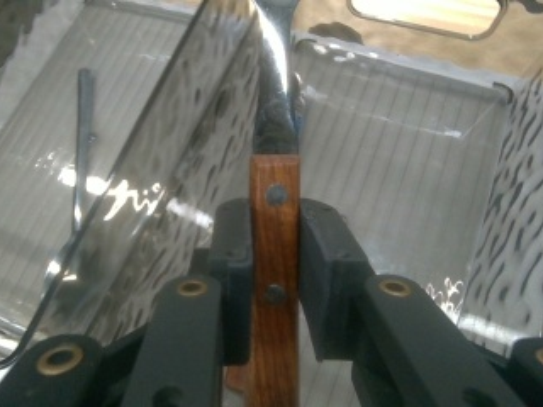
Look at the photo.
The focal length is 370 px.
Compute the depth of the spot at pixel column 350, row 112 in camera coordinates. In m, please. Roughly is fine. The spot at pixel column 350, row 112 sits about 0.25 m away.
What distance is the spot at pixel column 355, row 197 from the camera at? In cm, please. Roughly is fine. Estimated at 23 cm.
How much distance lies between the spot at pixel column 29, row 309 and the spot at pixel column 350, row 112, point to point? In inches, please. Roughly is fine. About 9 in, straight-line.
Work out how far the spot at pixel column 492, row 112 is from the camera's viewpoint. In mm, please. Somewhere near 251 mm.
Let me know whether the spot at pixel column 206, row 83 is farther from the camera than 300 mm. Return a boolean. False
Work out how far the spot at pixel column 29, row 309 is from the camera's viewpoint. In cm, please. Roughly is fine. The spot at pixel column 29, row 309 sits about 21 cm away.
